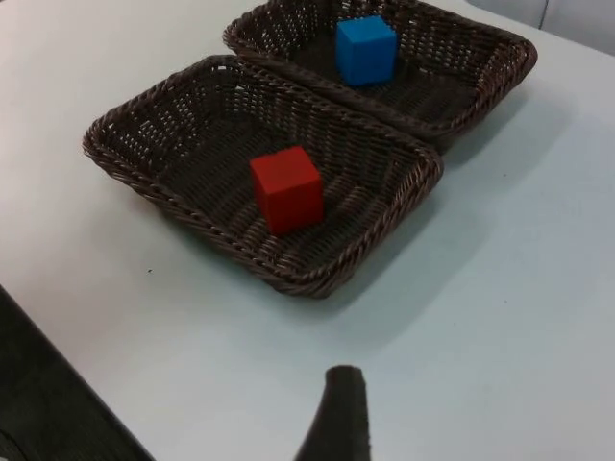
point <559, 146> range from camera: 59.1 cm
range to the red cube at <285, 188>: 47.4 cm
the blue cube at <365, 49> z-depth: 61.1 cm
